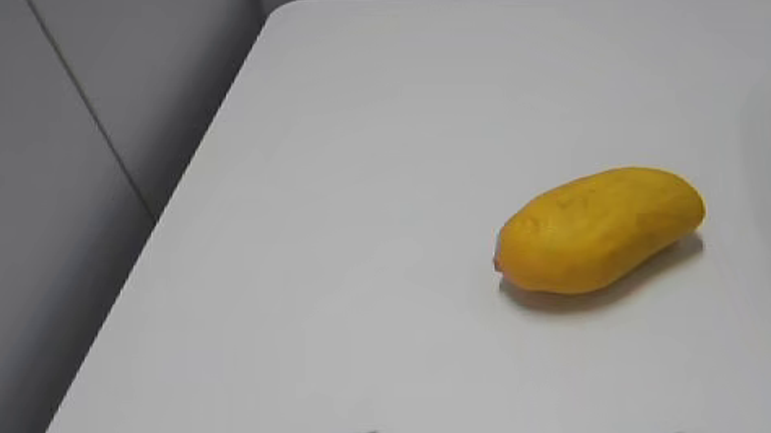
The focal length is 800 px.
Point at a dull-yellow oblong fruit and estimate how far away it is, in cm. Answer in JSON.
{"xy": [586, 231], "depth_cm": 38.9}
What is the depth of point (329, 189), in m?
0.498
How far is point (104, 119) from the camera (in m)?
0.482
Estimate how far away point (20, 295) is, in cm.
41.0
